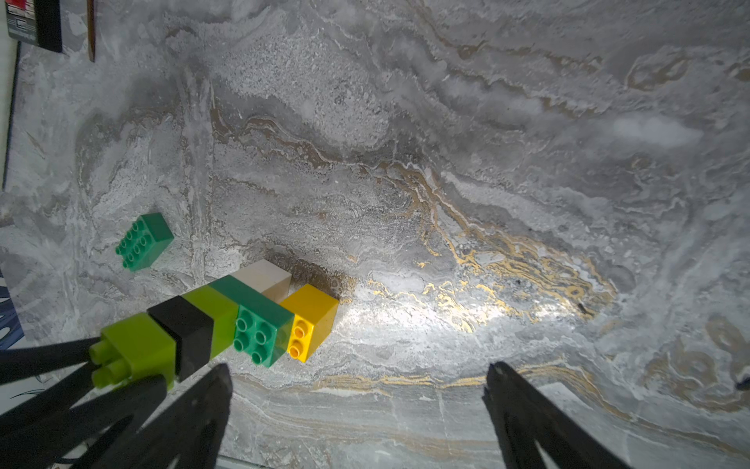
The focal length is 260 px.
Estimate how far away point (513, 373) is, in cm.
8.6
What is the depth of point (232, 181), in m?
0.236
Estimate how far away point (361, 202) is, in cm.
19.3
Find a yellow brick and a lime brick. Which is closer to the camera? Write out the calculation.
Yellow brick: at (313, 306), depth ≈ 20.2 cm
Lime brick: at (217, 306), depth ≈ 17.5 cm
Compare the depths: 17.5 < 20.2
Closer: lime brick
